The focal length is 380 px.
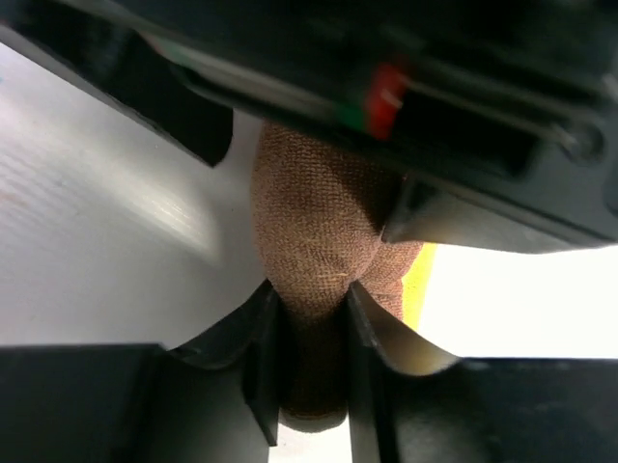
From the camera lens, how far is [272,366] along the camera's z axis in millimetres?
98

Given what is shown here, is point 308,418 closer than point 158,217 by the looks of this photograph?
Yes

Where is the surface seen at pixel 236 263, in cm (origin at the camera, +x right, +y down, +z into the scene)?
(-3.3, 1.1, 15.5)

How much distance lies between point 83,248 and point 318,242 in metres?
0.086

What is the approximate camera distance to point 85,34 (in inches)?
2.72

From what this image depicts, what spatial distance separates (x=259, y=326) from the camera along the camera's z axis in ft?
0.301

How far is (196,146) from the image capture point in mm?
118

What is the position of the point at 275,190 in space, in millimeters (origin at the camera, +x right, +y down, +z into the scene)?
(-12, -14, 109)

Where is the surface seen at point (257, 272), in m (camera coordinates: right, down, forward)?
(-0.025, 0.015, 0.160)

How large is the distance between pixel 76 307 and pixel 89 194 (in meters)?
0.041

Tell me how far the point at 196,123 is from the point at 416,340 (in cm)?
8.6

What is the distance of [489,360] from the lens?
33 mm

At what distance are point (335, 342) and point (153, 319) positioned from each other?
0.075 metres

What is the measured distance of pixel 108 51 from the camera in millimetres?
74

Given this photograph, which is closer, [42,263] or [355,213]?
[355,213]

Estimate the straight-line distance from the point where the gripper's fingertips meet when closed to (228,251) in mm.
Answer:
37

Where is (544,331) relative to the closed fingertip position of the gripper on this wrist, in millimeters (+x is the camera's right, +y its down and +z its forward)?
(152, 44, 100)

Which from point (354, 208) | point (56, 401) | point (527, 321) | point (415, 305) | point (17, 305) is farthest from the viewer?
point (527, 321)

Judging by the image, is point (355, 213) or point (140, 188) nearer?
point (355, 213)

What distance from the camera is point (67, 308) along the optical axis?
13.4 centimetres

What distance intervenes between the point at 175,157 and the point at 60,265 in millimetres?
54

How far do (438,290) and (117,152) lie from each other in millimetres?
164

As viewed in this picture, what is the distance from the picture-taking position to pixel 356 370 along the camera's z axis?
89 millimetres

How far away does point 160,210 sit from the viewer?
14.0cm

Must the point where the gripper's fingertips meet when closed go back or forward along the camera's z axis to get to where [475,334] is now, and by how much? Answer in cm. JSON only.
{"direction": "forward", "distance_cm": 7.4}

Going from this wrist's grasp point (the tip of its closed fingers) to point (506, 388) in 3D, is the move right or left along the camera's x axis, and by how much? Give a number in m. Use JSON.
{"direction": "right", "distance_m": 0.017}

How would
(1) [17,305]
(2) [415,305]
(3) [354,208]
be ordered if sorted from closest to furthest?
(3) [354,208] < (1) [17,305] < (2) [415,305]
